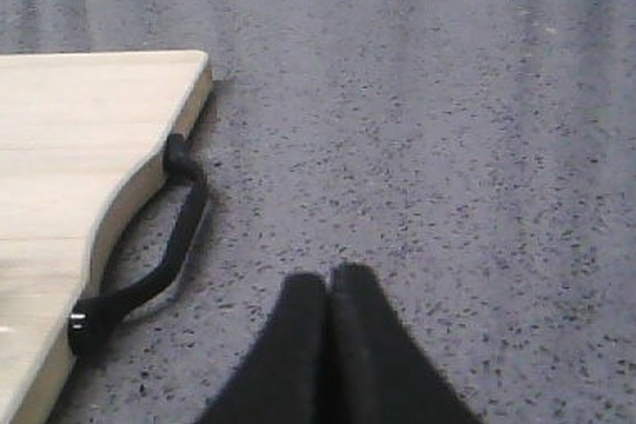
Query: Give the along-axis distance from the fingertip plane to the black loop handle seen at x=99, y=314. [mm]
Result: 96 millimetres
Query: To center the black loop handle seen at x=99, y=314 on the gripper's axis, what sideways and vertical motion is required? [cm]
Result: 6.5 centimetres to the left, 6.3 centimetres down
